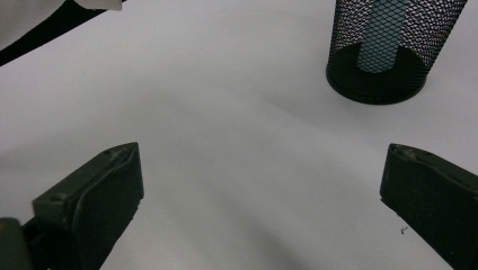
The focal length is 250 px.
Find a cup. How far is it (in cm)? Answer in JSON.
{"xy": [406, 68], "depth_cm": 18.7}
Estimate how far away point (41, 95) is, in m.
0.308
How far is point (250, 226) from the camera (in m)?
0.164
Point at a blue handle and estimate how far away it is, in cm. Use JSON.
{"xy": [383, 39], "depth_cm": 18.1}
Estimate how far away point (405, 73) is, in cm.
19.1
